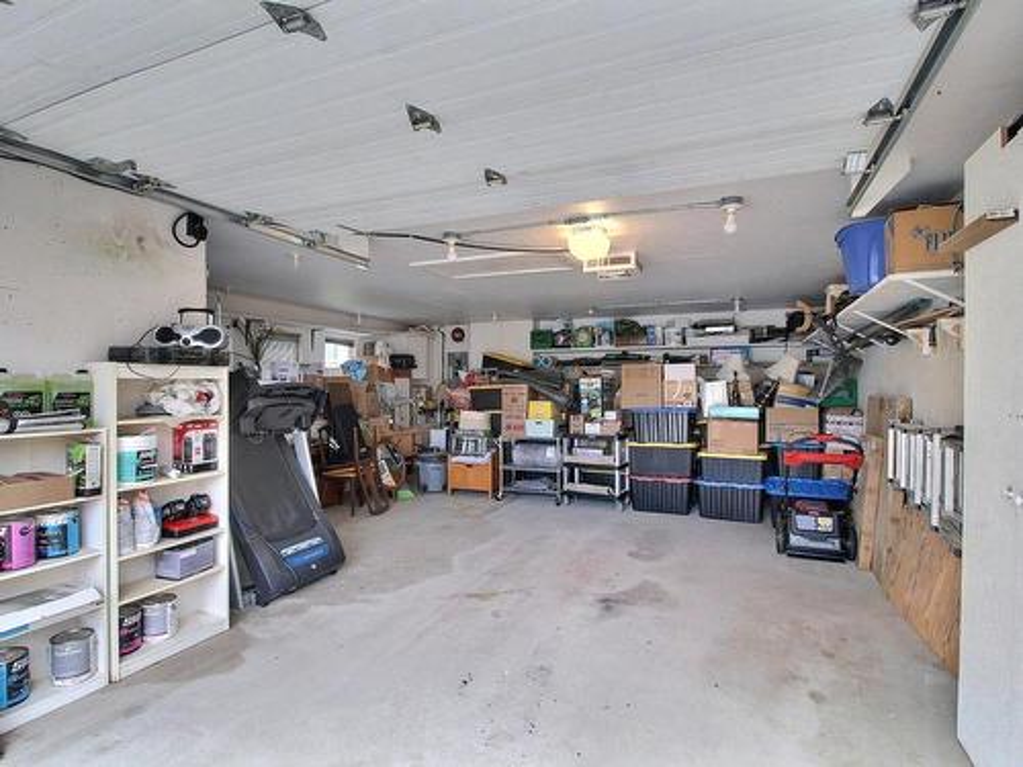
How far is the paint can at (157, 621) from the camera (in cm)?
249.4
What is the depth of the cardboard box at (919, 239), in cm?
219.9
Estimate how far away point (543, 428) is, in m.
5.74
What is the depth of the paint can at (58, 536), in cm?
210.9
